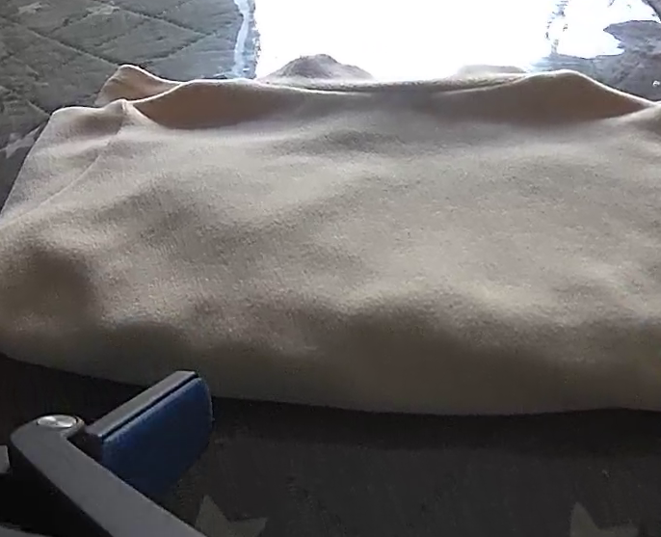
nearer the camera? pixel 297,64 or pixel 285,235 pixel 285,235
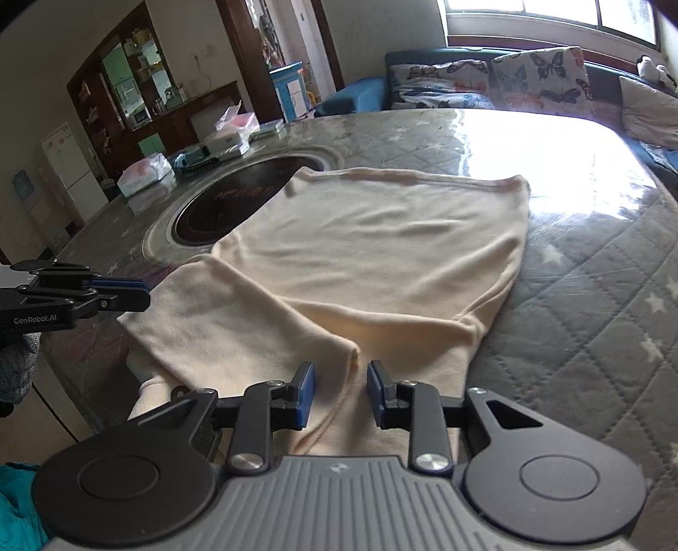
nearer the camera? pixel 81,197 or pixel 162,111 pixel 162,111
